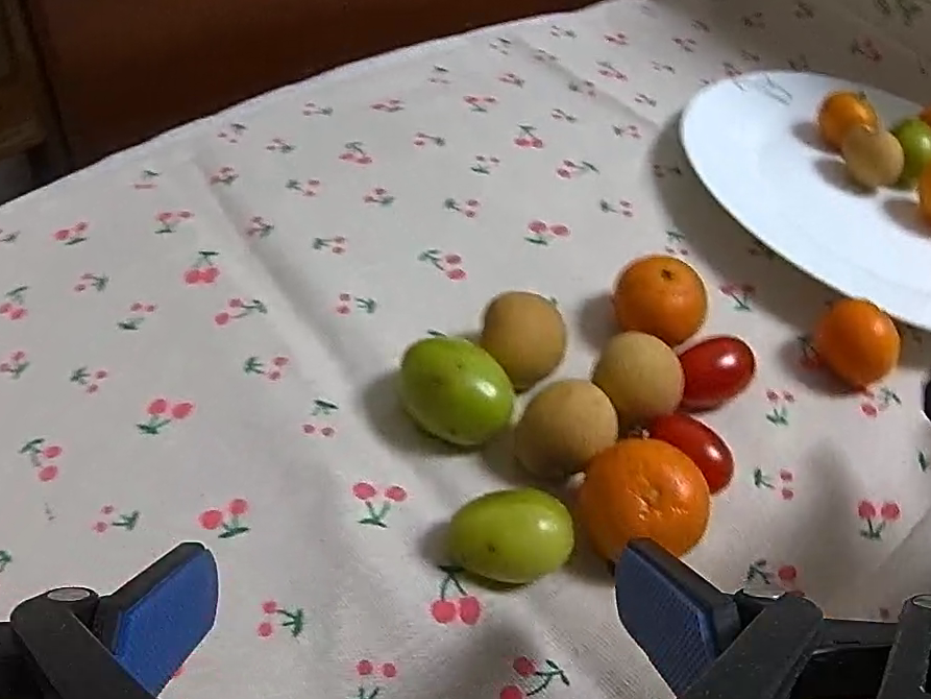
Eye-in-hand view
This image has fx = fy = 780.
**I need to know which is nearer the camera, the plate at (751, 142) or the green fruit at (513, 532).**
the green fruit

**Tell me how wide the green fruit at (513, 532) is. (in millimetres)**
My estimate is 31mm.

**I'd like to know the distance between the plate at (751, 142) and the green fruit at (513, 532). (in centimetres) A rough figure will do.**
They're about 24cm apart.

